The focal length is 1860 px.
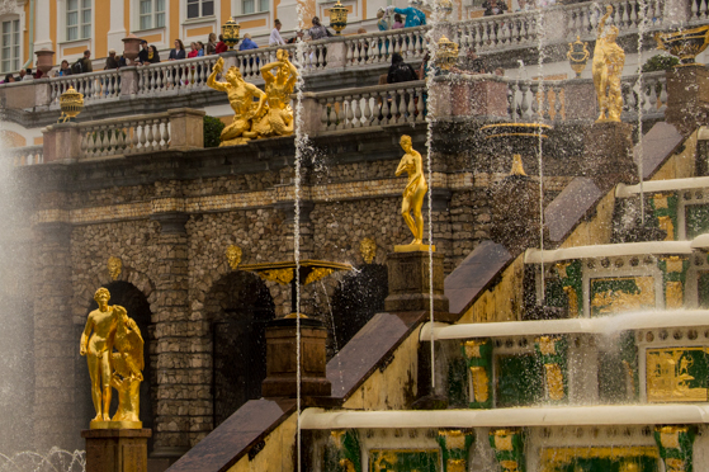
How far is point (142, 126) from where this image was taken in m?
27.8

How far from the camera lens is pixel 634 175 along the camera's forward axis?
21981 mm

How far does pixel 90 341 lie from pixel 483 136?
31.0ft

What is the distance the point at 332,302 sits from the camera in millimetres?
25984

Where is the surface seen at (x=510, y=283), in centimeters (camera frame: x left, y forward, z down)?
(-165, 1990, 50)

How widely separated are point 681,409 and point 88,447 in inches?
203

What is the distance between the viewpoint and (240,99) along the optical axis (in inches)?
1050

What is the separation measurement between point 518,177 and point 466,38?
12.9m

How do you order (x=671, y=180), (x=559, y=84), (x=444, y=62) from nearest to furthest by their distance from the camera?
(x=671, y=180), (x=559, y=84), (x=444, y=62)

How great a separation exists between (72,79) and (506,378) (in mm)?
20755

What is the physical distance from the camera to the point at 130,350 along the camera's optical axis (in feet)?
53.6

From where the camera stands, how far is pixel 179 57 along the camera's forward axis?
3833 cm

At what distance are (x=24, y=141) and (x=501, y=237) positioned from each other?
17939 mm

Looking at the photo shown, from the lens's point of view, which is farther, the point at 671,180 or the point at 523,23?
the point at 523,23

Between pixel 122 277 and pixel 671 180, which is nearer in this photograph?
pixel 671 180

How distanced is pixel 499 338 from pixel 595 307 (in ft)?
5.42

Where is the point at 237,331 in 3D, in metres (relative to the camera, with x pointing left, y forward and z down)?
(1.70, 27.16, 1.40)

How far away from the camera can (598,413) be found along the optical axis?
14.8 m

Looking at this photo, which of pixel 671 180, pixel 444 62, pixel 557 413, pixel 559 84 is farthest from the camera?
pixel 444 62

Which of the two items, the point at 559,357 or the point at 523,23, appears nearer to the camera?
the point at 559,357

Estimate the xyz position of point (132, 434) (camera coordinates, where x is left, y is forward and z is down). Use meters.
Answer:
(1.94, 16.23, 1.73)

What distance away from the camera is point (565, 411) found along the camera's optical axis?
1514 cm

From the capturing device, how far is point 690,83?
23.7 meters
